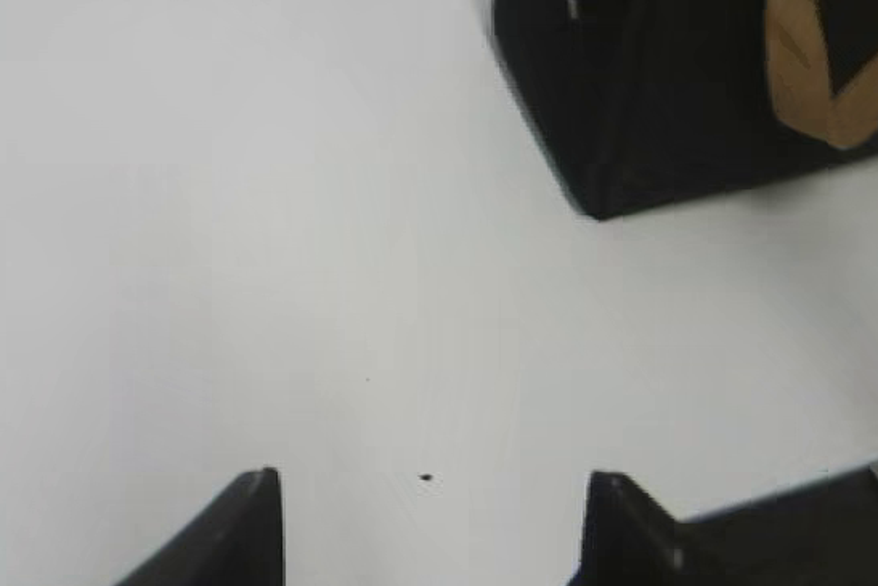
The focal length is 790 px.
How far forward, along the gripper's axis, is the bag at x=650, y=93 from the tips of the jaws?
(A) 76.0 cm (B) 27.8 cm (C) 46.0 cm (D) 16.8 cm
(B)
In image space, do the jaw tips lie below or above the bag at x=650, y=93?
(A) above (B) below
(B)
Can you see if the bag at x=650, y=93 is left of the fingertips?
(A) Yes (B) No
(B)
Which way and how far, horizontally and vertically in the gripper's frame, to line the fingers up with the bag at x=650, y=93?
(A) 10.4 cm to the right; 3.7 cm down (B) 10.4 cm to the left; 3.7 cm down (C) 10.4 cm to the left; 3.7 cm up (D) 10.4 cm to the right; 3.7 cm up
(D)
